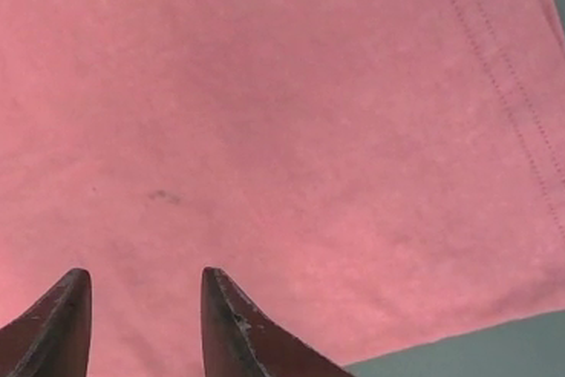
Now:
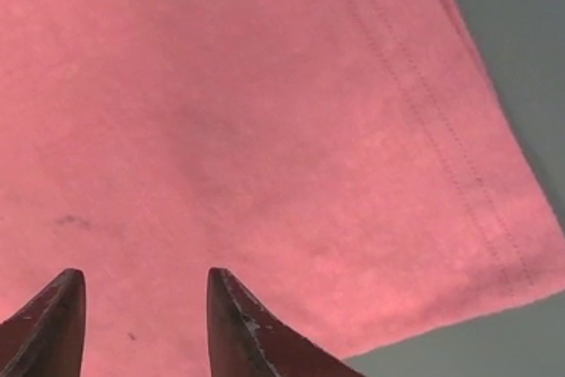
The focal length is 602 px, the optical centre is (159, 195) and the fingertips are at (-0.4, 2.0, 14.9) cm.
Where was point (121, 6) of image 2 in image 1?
out of view
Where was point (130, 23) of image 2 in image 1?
[245, 14]
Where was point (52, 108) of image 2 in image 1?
[159, 87]
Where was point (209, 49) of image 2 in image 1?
[317, 43]
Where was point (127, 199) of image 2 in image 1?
[220, 179]
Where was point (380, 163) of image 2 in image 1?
[470, 160]
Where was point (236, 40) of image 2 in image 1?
[345, 36]
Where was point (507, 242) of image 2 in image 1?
out of view
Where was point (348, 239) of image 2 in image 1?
[430, 230]
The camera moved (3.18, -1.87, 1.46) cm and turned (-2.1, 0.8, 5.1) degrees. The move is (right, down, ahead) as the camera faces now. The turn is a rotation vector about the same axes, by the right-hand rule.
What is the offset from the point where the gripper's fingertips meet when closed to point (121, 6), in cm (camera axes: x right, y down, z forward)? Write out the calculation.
In image 1: out of view, so can't triangulate
Depth by eye: about 20.1 cm
Right of the camera = (x - centre x) * depth / focal length = (121 - 159) * 20.1 / 602 = -1.3 cm
Down from the camera = (y - centre y) * depth / focal length = (6 - 195) * 20.1 / 602 = -6.3 cm
Offset = (right, down, depth) - fingertips = (-1.3, -6.3, 20.1) - (-0.4, 2.0, 14.9) = (-0.9, -8.3, 5.2) cm
If I closed now, would that point be between the fingertips? no
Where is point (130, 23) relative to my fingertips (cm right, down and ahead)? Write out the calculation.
In image 1: (245, 14)
Lens distortion: small
Corrected for the turn = (245, 14) rotated by (2.1, -0.8, -5.1) degrees = (220, -17)
Shift in x = 220 - 130 = 90 px
Pixels from centre = 220 - 159 = 61 px
Depth = (focal length * move right - pixels from centre * move ahead) / shift = (602 * 3.18 - 61 * 1.46) / 90 = (1914.36 - 89.06) / 90 = 1825.3 / 90 = 20.3 cm
Right of the camera = (x - centre x) * depth / focal length = (130 - 159) * 20.3 / 602 = -1.0 cm
Down from the camera = (y - centre y) * depth / focal length = (23 - 195) * 20.3 / 602 = -5.8 cm
Offset = (right, down, depth) - fingertips = (-1.0, -5.8, 20.3) - (-0.4, 2.0, 14.9) = (-0.6, -7.8, 5.4) cm
If I closed now, would that point be between the fingertips? no
